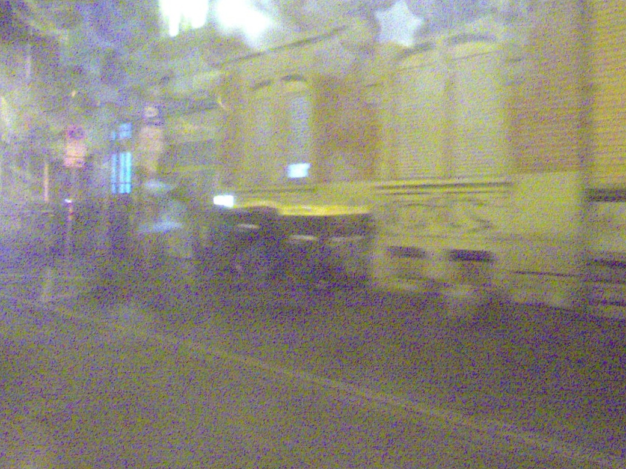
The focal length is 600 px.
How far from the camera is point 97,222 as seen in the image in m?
17.7

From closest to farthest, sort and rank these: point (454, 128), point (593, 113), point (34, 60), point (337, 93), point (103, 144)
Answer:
1. point (593, 113)
2. point (454, 128)
3. point (337, 93)
4. point (103, 144)
5. point (34, 60)

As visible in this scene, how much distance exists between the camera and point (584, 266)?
281 inches

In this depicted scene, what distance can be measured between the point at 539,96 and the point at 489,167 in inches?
50.1

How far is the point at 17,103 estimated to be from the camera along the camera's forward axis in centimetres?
2270

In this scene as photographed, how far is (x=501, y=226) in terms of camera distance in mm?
8080

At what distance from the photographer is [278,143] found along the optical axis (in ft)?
39.0

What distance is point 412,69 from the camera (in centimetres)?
940

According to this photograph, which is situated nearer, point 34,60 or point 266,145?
point 266,145

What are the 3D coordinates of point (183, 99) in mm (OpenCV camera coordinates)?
(-3002, -3110, 14380)

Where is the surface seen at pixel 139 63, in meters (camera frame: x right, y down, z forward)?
(-4.43, -4.32, 15.92)

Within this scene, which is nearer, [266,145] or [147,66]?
[266,145]

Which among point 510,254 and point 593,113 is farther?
point 510,254

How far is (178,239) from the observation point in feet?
49.7

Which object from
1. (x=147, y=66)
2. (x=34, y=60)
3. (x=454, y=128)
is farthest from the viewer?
(x=34, y=60)

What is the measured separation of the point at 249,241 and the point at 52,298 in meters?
3.31

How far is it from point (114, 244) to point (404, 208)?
10.8 m

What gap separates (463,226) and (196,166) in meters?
5.86

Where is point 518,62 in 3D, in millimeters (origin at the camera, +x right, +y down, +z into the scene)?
(2788, -2264, 7740)

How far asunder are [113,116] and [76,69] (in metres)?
1.76

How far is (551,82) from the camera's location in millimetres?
7462

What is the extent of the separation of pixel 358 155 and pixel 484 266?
295 centimetres

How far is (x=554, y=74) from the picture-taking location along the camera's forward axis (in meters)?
7.38
